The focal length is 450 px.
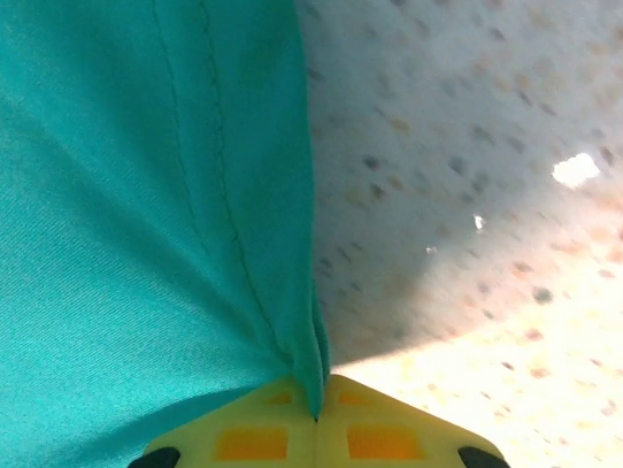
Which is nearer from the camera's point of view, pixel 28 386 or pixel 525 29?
pixel 525 29

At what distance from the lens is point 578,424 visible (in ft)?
0.35

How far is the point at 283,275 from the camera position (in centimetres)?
8.6

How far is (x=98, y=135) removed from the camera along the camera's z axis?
76mm

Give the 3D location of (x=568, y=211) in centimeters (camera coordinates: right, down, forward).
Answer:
(4.5, -0.4, 7.9)

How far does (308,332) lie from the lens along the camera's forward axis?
0.273 feet

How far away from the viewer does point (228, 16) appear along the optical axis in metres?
0.07

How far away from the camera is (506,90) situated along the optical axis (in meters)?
0.07

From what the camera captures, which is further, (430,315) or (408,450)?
(430,315)

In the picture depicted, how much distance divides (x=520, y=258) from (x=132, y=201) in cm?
7.3

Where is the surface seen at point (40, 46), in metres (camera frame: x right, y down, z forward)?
(-0.043, -0.030, 0.070)

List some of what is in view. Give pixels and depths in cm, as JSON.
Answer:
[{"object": "stitched hem", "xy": [246, 136], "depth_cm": 7.5}]

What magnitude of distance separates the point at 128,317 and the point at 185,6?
0.06m

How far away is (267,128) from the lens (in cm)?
7.4

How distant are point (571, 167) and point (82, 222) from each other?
0.09 metres

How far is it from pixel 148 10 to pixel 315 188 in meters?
0.04

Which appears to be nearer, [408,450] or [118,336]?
[408,450]

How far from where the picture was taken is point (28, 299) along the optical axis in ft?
0.31
